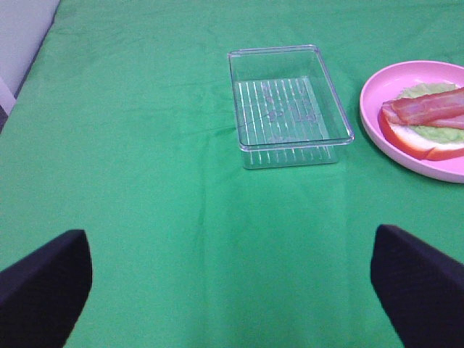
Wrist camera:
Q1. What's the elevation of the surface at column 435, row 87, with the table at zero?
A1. 0.024 m

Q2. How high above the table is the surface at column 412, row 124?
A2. 0.031 m

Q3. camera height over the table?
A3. 0.356 m

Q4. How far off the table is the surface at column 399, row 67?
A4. 0.028 m

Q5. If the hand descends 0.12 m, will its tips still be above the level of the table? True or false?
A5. true

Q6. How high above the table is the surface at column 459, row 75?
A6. 0.025 m

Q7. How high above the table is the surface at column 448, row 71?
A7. 0.026 m

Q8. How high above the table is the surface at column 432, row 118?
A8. 0.034 m

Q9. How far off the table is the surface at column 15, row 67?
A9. 0.018 m

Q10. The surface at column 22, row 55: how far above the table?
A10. 0.017 m

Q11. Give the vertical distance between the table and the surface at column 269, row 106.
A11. 0.000 m

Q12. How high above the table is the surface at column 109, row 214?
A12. 0.000 m

